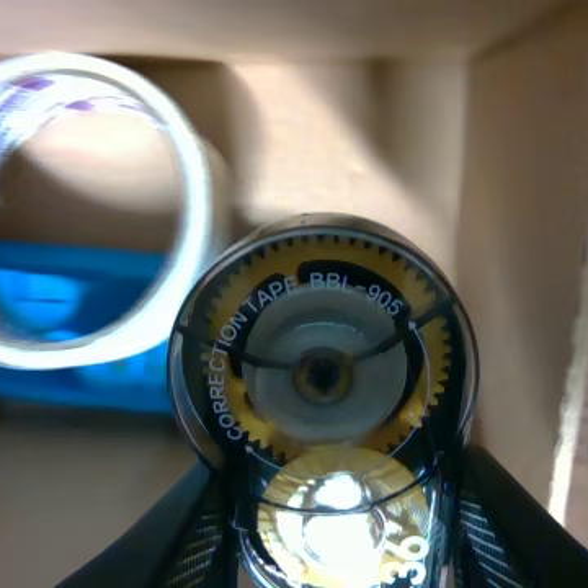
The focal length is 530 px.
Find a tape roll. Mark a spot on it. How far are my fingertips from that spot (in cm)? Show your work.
Where the fingertips would meet: pixel (346, 486), depth ≈ 9.5 cm
Tape roll: pixel (43, 87), depth ≈ 16.1 cm
Forward = object depth - fingertip depth = 16.1 - 9.5 = 6.6 cm
Right of the fingertips ≈ -9.3 cm
Down from the fingertips ≈ -9.8 cm
Distance = sqrt(forward^2 + right^2 + down^2) = sqrt(6.6^2 + (-9.3)^2 + (-9.8)^2) = 15.0 cm
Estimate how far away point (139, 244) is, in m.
0.192
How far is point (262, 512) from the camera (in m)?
0.080
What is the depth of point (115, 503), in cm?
16.1
